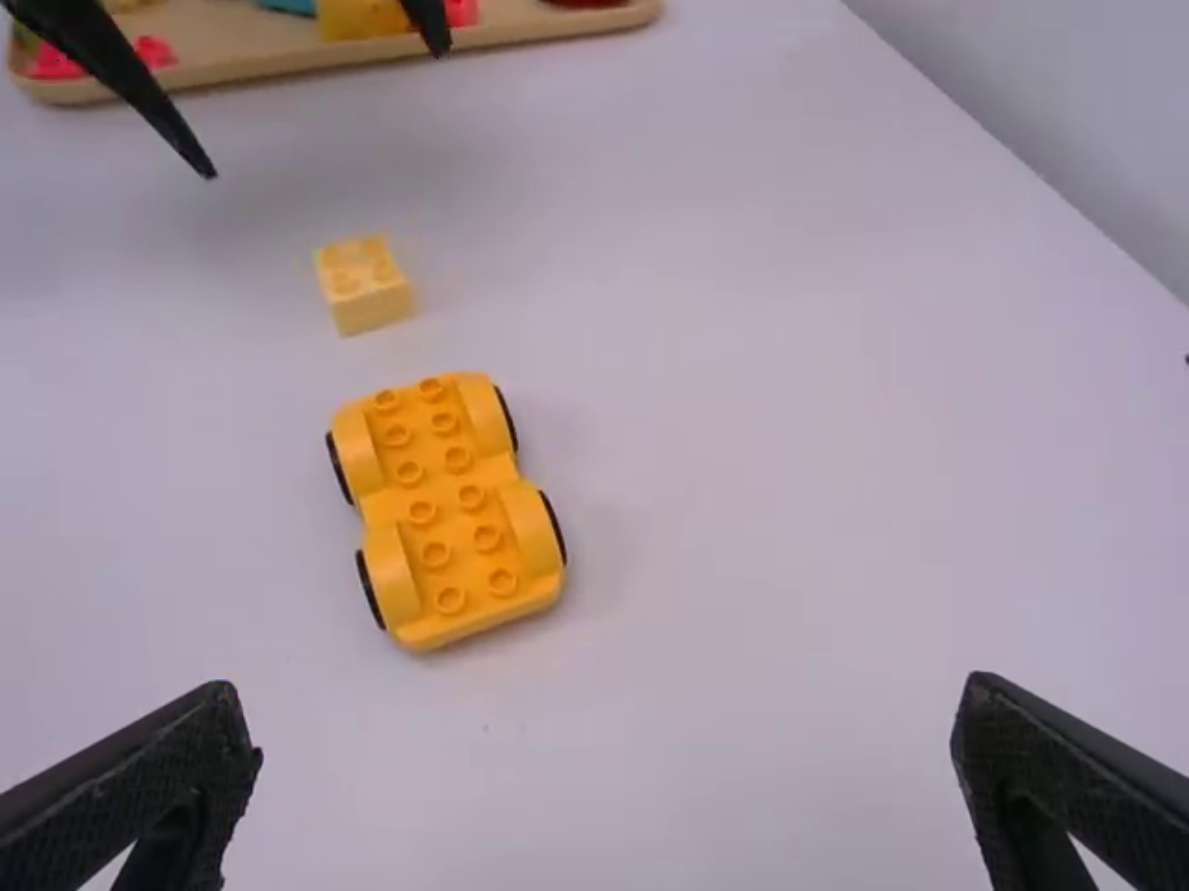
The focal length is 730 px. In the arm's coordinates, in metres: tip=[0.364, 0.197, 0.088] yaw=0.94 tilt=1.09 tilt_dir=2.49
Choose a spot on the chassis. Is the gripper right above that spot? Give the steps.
Chassis: pixel (448, 511)
Where the gripper would land: (579, 860)
Offset right in the picture ≈ -0.044 m
Offset up in the picture ≈ 0.096 m
Picture right, in the arm's axes = (cos(yaw), sin(yaw)) = (cos(0.94), sin(0.94)) = (0.590, 0.808)
Picture up, in the arm's axes = (-sin(yaw), cos(yaw)) = (-0.808, 0.590)
Move = offset right · picture right + offset up · picture up = -0.044 · (0.590, 0.808) + 0.096 · (-0.808, 0.590) = (-0.104, 0.021) m
New position = tip + move = (0.364, 0.197) + (-0.104, 0.021) = (0.260, 0.218) m
Length of the move = √((-0.104)² + 0.021²) = 0.106 m
Lined up (within 0.02 m)? 0.106 ≥ 0.02, so no
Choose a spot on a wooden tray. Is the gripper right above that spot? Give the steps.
Wooden tray: pixel (511, 38)
Where the gripper would land: (579, 860)
Offset right in the picture ≈ -0.049 m
Offset up in the picture ≈ 0.431 m
Picture right, in the arm's axes = (cos(yaw), sin(yaw)) = (cos(0.94), sin(0.94)) = (0.590, 0.808)
Picture up, in the arm's axes = (-sin(yaw), cos(yaw)) = (-0.808, 0.590)
Move = offset right · picture right + offset up · picture up = -0.049 · (0.590, 0.808) + 0.431 · (-0.808, 0.590) = (-0.377, 0.215) m
New position = tip + move = (0.364, 0.197) + (-0.377, 0.215) = (-0.013, 0.412) m
Length of the move = √((-0.377)² + 0.215²) = 0.434 m
Lined up (within 0.02 m)? 0.434 ≥ 0.02, so no
